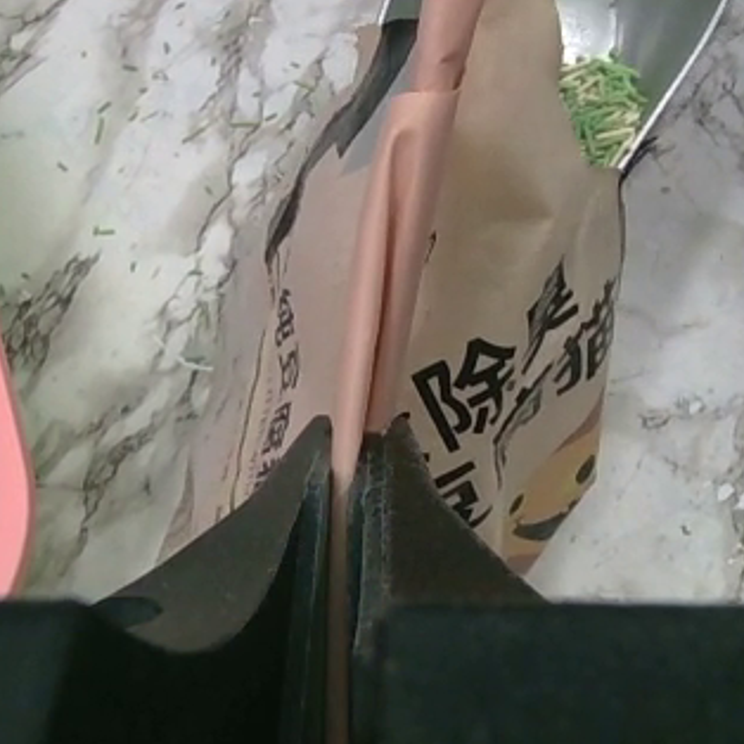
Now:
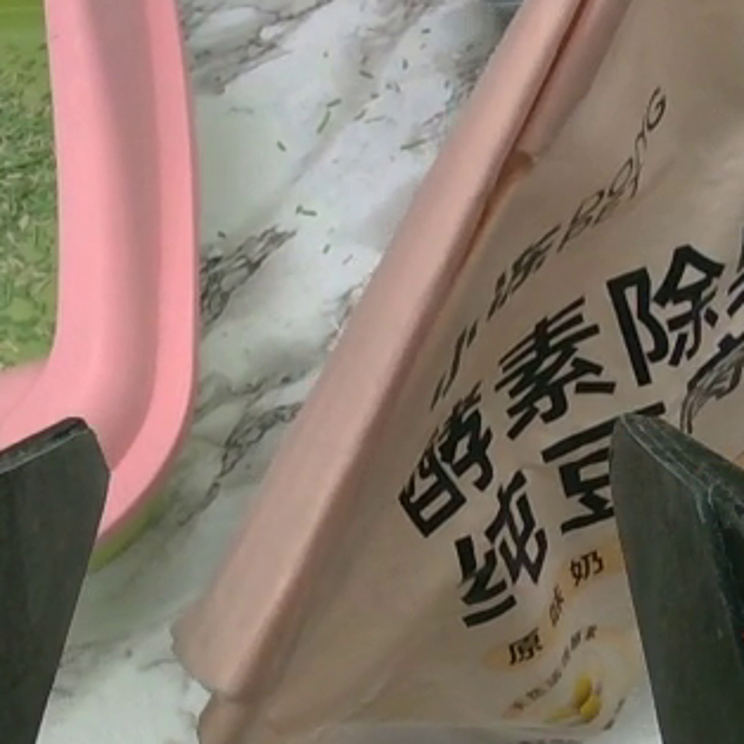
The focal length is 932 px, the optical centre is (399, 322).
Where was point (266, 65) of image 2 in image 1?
[25, 78]
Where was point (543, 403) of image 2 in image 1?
hidden
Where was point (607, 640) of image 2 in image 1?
hidden
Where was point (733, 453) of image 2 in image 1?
[513, 459]
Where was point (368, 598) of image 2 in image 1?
hidden
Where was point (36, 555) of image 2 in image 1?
on the gripper
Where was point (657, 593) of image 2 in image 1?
on the gripper
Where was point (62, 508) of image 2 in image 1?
on the gripper
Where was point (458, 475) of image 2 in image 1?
hidden
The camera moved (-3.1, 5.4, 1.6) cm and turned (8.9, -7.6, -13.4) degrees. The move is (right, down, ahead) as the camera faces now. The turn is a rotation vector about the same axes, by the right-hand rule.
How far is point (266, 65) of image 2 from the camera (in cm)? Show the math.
Match in image 1: (25, 78)
Lens distortion: small
Without the rotation = (25, 78) rotated by (-8.9, 7.6, 13.4) degrees = (216, 173)
Parallax in y = 173 - 65 = 108 px
Pixels from centre = 173 - 322 = -149 px
Depth = (focal length * move down - pixels from centre * move ahead) / parallax = (932 * 5.4 - (-149) * 1.6) / 108 = (5032.8 - (-238.4)) / 108 = 5271.2 / 108 = 48.8 cm
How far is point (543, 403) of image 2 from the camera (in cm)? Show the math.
Match in image 1: hidden, so can't triangulate
Depth by eye: about 17.3 cm
